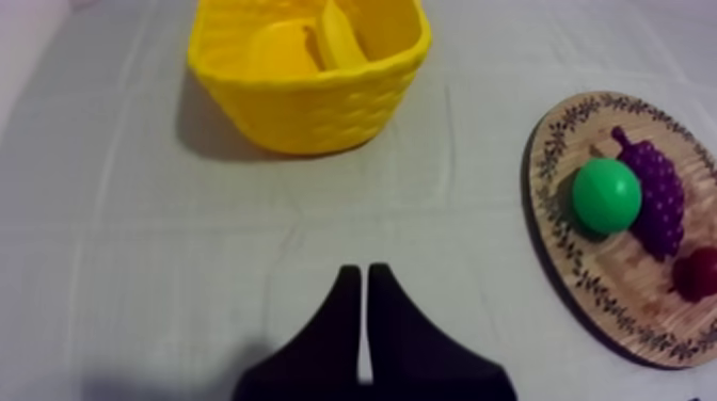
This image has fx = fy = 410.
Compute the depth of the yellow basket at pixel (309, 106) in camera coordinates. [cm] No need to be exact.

30

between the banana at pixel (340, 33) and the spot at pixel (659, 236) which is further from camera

banana at pixel (340, 33)

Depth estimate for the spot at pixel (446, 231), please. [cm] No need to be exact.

35

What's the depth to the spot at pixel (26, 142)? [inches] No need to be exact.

15

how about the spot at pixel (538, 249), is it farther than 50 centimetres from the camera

no

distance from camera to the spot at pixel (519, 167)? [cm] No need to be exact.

38

